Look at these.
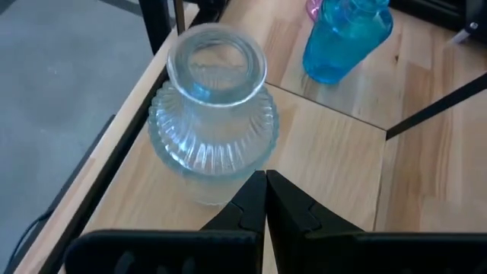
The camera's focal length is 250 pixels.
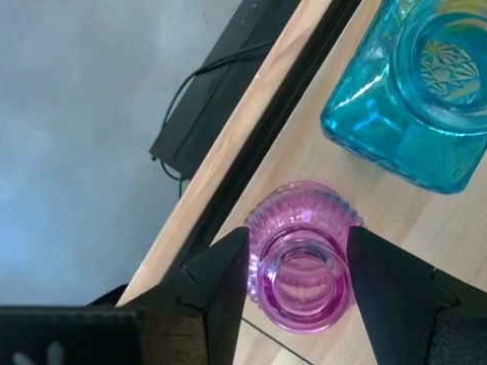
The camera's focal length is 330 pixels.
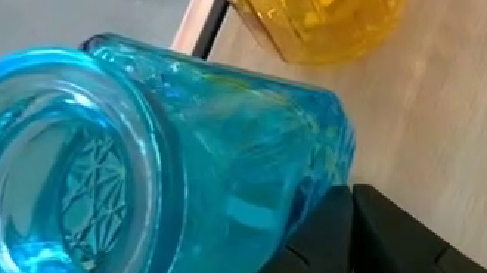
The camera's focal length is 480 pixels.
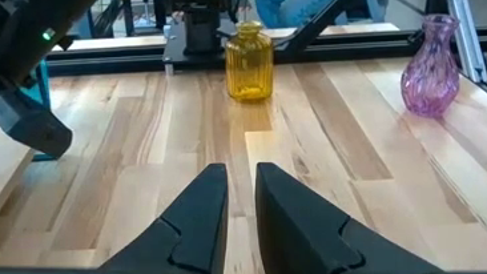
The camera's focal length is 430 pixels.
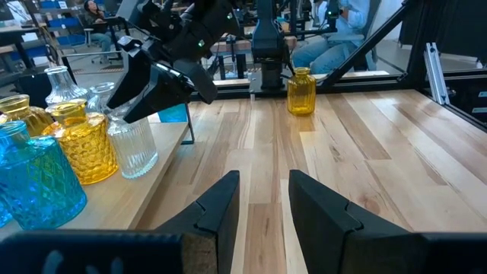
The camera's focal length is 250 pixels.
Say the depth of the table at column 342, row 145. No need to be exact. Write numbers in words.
Four hundred thirty-two millimetres.
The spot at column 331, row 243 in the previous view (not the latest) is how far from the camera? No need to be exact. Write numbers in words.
Sixty-eight millimetres.
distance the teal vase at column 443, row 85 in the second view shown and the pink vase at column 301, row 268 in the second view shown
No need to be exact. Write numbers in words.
Seventy-four millimetres.
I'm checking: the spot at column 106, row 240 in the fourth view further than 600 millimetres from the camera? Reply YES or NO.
NO.
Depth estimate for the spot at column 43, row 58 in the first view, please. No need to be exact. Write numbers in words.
One thousand one hundred forty-one millimetres.
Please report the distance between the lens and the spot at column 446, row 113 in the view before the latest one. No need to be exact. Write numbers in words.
Five hundred twenty-six millimetres.
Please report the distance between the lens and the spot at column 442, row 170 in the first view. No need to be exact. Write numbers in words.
Two hundred sixty-two millimetres.
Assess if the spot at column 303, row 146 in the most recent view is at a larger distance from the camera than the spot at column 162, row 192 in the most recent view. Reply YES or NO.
YES.
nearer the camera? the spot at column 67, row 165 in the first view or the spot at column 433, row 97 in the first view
The spot at column 433, row 97 in the first view.
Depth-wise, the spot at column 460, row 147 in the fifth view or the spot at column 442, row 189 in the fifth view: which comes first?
The spot at column 442, row 189 in the fifth view.
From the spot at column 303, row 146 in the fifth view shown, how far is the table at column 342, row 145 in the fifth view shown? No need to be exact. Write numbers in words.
Sixty-seven millimetres.
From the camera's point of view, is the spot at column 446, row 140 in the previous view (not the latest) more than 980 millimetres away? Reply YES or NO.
NO.
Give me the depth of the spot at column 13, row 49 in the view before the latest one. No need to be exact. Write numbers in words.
Two hundred eighty-two millimetres.
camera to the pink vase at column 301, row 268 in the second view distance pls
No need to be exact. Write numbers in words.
One hundred ten millimetres.
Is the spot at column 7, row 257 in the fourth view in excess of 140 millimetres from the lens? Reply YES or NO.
YES.
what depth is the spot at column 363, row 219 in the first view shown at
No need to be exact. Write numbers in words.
One hundred eighty-seven millimetres.
